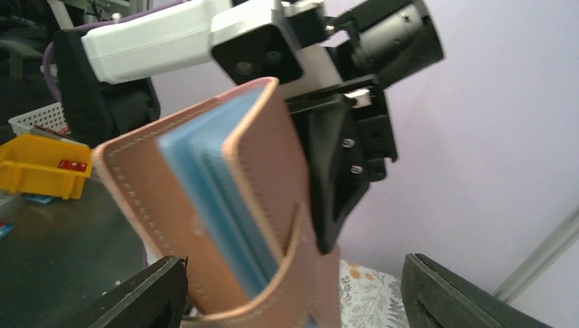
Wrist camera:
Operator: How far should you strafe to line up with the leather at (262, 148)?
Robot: It comes to 11 millimetres left.
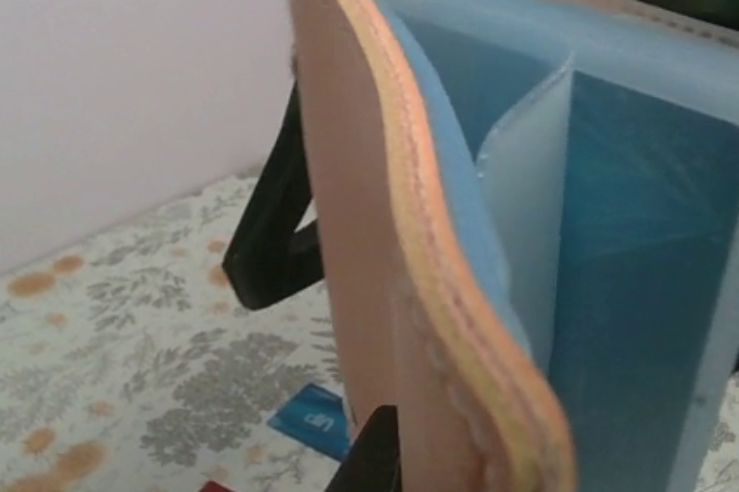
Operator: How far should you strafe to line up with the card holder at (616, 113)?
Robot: It comes to 20 millimetres right.
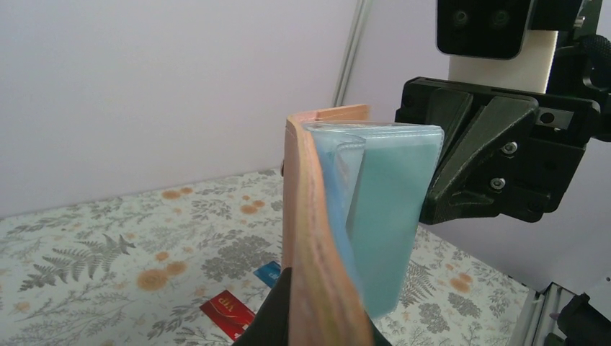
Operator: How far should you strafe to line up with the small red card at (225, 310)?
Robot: It comes to 127 millimetres left.
